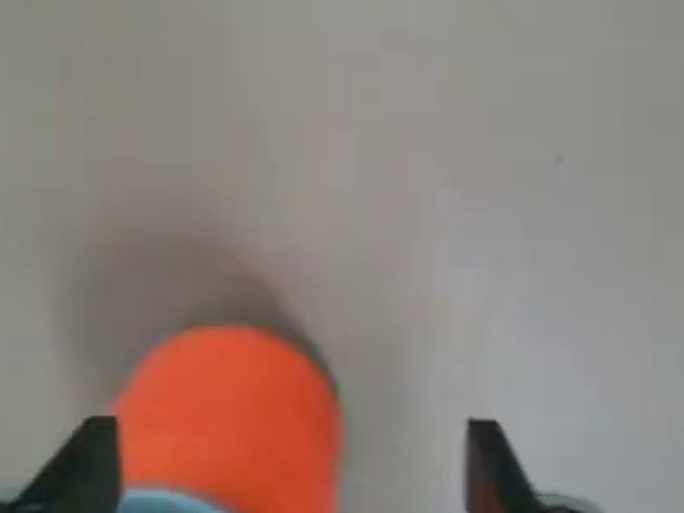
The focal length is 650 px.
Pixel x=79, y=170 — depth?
As far as I can tell, pixel x=79, y=170 is 54 cm from the camera.
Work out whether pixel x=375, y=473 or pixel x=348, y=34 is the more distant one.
In this photo, of pixel x=375, y=473 and pixel x=348, y=34, the more distant one is pixel x=375, y=473.
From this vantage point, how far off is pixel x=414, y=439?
The camera depth at pixel x=414, y=439 is 60 cm.
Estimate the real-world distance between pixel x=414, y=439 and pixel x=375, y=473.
Taking depth into account, pixel x=414, y=439 and pixel x=375, y=473 are 5 cm apart.
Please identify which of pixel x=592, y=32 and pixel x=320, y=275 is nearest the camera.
Out of pixel x=592, y=32 and pixel x=320, y=275, closest to the camera is pixel x=592, y=32.
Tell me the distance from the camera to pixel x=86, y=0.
As far as I can tell, pixel x=86, y=0 is 49 cm from the camera.
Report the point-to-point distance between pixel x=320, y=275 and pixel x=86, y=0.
The distance from pixel x=320, y=275 to pixel x=86, y=0 is 29 cm.
